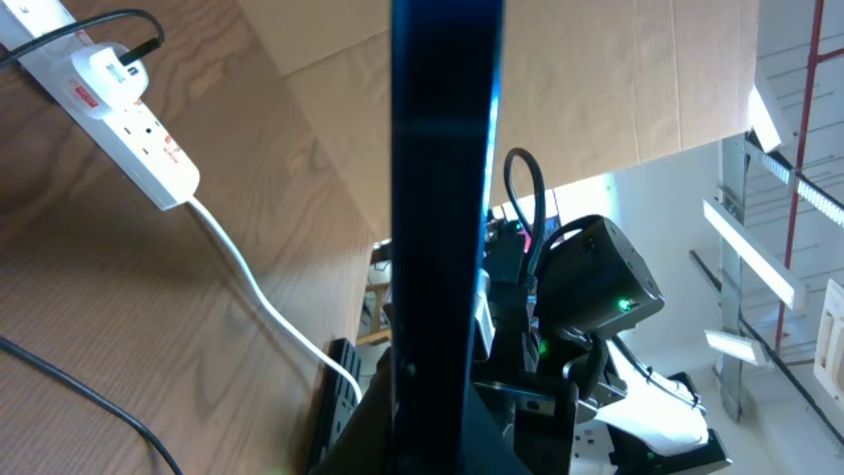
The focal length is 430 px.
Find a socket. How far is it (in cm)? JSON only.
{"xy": [129, 133], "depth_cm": 39.1}
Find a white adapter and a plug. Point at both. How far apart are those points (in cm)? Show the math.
White adapter: pixel (74, 66), depth ≈ 33.5 cm
Plug: pixel (103, 85), depth ≈ 34.6 cm
Gap in the image plane ≈ 1.8 cm
Depth gap = 34.6 - 33.5 = 1.1 cm
Straight-line distance = sqrt(gap in the image plane^2 + depth gap^2) = sqrt(1.8^2 + 1.1^2) = 2.1 cm
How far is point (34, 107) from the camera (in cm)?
34.3
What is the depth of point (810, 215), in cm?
339.4
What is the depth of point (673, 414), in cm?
37.3
